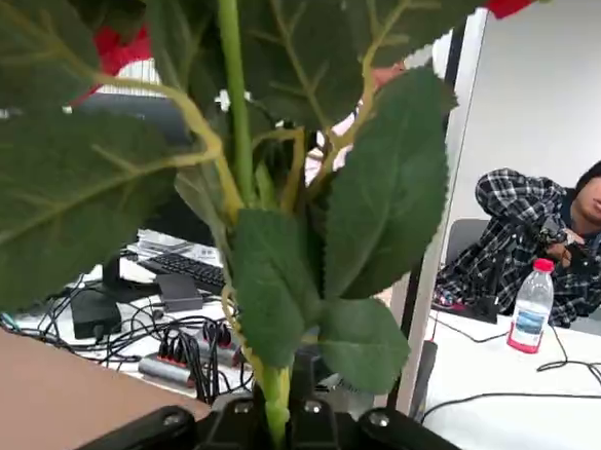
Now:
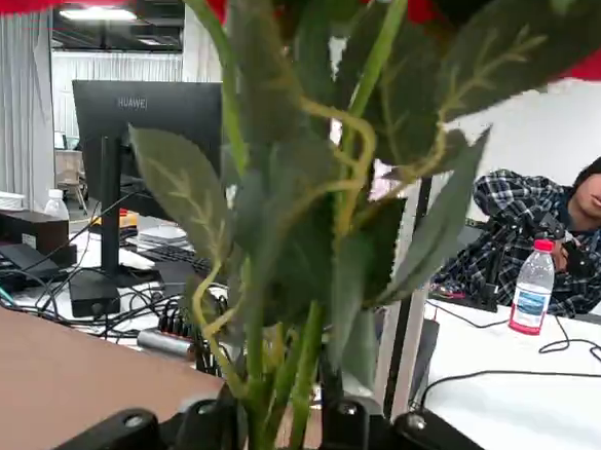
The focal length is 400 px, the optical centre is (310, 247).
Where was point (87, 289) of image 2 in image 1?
[89, 310]
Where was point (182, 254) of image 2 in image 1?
[183, 263]
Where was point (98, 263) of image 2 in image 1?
[99, 277]
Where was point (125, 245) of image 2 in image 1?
[126, 253]
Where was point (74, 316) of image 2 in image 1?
[76, 339]
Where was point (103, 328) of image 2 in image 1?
[105, 352]
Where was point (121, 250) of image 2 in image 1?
[122, 260]
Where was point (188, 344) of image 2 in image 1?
[188, 372]
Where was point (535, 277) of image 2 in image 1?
[535, 297]
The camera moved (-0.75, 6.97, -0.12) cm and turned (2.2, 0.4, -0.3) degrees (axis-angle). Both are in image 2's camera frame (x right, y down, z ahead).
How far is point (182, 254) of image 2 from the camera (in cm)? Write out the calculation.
In image 1: (183, 263)
Lens distortion: small
Without the rotation = (183, 263) rotated by (-2.2, -0.4, 0.3) degrees = (180, 278)
Parallax in y = 278 - 254 = 24 px
Pixels from centre = 278 - 247 = 31 px
Depth = (focal length * move down - pixels from centre * move ahead) / parallax = (400 * 6.97 - 31 * (-0.12)) / 24 = (2788 - (-3.72)) / 24 = 2791.72 / 24 = 116.3 cm
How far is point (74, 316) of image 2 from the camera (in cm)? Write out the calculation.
In image 1: (76, 339)
Lens distortion: small
Without the rotation = (76, 339) rotated by (-2.2, -0.4, 0.3) degrees = (69, 354)
Parallax in y = 354 - 316 = 38 px
Pixels from centre = 354 - 247 = 107 px
Depth = (focal length * move down - pixels from centre * move ahead) / parallax = (400 * 6.97 - 107 * (-0.12)) / 38 = (2788 - (-12.84)) / 38 = 2800.84 / 38 = 73.7 cm
